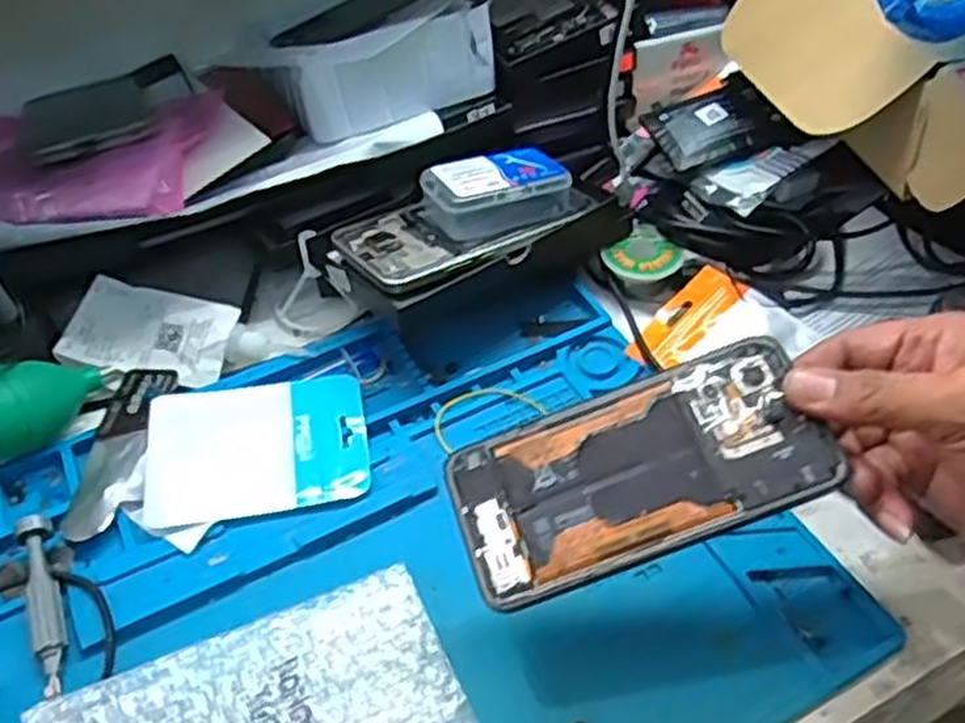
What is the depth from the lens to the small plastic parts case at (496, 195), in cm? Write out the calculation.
Opposite edges: (424, 209), (571, 175)
True size across the view ≈ 9.5 cm
Size in pixels = √((571 − 424)² + (209 − 175)²) = 151 px
Focal length ≈ 860 px
Depth = focal length × true size / size in pixels = 860 × 9.5 / 151 = 54.1 cm
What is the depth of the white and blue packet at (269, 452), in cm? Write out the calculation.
Opposite edges: (145, 465), (367, 438)
True size across the view ≈ 12.5 cm
Size in pixels = √((367 − 145)² + (465 − 438)²) = 224 px
Depth = focal length × true size / size in pixels = 860 × 12.5 / 224 = 48.0 cm
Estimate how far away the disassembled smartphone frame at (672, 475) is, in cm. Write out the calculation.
Opposite edges: (470, 563), (829, 429)
True size across the view ≈ 16.6 cm
Size in pixels = √((829 − 470)² + (563 − 429)²) = 383 px
Depth = focal length × true size / size in pixels = 860 × 16.6 / 383 = 37.3 cm
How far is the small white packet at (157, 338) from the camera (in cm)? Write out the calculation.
Opposite edges: (68, 323), (223, 359)
True size across the view ≈ 9.9 cm
Size in pixels = √((223 − 68)² + (359 − 323)²) = 159 px
Depth = focal length × true size / size in pixels = 860 × 9.9 / 159 = 53.5 cm
